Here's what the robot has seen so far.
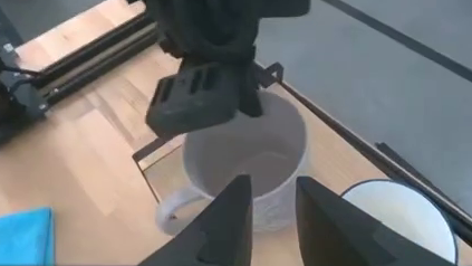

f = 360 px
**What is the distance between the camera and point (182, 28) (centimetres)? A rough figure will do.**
23

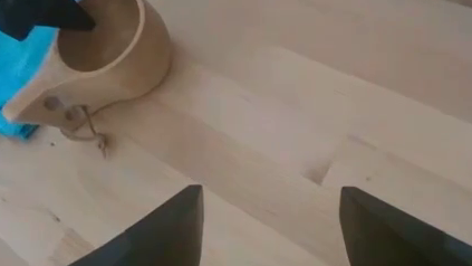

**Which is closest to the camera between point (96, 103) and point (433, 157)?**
point (433, 157)

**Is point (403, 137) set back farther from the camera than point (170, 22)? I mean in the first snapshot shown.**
Yes.

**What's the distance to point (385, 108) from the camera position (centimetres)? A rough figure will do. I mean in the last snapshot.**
28

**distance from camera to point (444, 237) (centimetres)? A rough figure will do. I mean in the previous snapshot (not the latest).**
24

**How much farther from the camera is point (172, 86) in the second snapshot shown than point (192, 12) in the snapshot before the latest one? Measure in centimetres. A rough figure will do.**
12

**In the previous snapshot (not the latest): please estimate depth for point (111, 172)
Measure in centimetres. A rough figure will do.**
57

